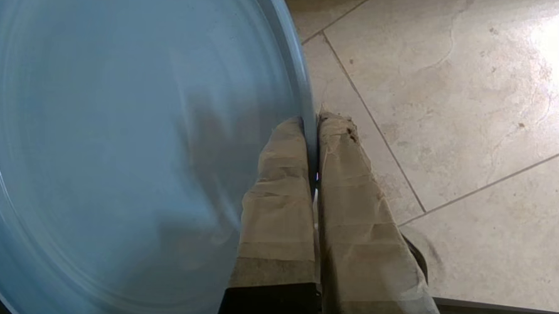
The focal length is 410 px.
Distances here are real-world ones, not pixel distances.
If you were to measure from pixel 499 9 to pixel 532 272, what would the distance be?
0.375 m

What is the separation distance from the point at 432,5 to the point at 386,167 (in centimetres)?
24.9

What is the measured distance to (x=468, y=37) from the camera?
22.42 inches

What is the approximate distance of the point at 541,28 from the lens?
535 millimetres

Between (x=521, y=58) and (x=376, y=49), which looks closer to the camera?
(x=521, y=58)

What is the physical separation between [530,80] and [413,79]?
0.507ft

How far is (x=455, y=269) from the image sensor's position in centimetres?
61.1

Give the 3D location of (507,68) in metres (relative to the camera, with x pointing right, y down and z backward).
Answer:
(0.318, -0.124, -0.556)

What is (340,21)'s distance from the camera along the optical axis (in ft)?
2.072

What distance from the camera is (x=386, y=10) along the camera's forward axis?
0.605 m

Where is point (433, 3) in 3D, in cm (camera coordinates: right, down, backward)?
(22.3, -22.4, -57.9)

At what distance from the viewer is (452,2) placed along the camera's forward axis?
0.571 metres

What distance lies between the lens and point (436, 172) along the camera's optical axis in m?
0.607

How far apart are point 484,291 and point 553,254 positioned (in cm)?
10.7

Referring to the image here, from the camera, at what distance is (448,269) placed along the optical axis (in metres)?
0.615

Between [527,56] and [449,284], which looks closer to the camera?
[527,56]
